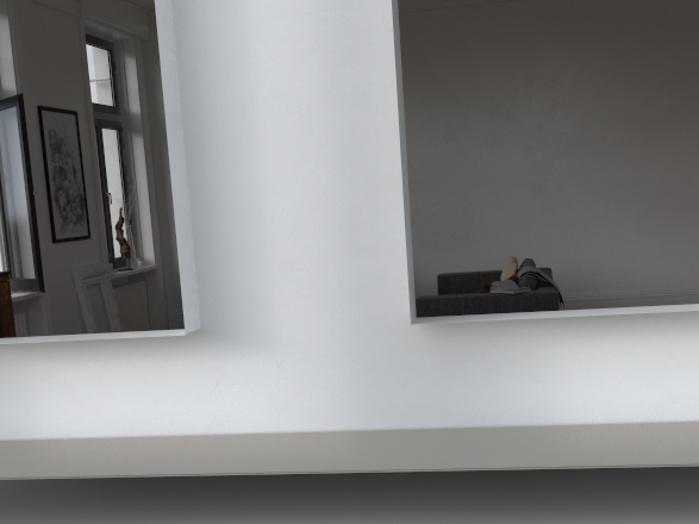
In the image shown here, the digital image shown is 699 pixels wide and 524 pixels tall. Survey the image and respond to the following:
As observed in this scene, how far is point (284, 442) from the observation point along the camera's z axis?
619 cm

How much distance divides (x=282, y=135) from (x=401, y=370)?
150 centimetres

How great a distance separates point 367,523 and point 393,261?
165 cm

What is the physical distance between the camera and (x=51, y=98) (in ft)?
34.7

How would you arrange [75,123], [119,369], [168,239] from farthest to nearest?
[168,239]
[75,123]
[119,369]

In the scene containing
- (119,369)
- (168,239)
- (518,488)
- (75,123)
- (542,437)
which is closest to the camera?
(542,437)

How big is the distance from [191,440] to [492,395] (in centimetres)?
182

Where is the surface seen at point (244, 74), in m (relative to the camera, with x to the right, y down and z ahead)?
(-0.59, -1.05, 6.07)

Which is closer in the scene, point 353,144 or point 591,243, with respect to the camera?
point 353,144

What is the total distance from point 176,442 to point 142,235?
283 inches

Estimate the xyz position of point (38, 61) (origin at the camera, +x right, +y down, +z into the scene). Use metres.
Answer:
(-3.01, -1.94, 10.35)

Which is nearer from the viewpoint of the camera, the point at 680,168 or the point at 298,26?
the point at 298,26

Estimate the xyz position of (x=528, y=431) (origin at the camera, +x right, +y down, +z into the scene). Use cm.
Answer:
(101, 96, 595)

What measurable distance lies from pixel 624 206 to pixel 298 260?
7295 mm

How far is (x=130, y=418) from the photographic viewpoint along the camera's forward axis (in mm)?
6334

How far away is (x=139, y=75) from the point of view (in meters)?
13.1

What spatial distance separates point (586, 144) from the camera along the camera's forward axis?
12.5m

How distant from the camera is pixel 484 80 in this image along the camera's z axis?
1263cm

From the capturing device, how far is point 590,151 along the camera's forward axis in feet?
41.0

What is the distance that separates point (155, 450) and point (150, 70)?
25.8 feet

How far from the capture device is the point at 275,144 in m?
6.07

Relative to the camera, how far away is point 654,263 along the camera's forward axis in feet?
40.9

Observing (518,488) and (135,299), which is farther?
(135,299)
